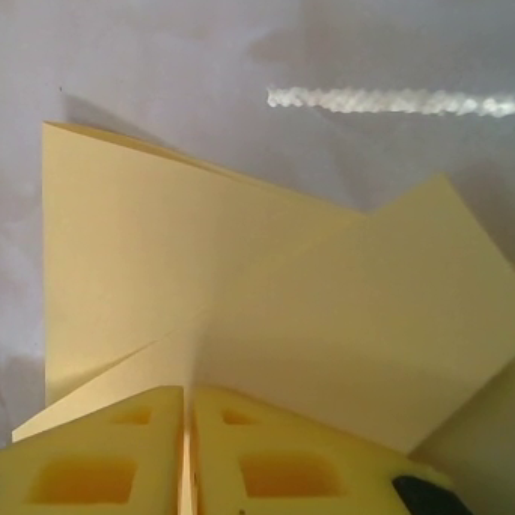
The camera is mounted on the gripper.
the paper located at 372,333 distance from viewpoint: 7.0 centimetres.
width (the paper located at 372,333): 2.5 centimetres.
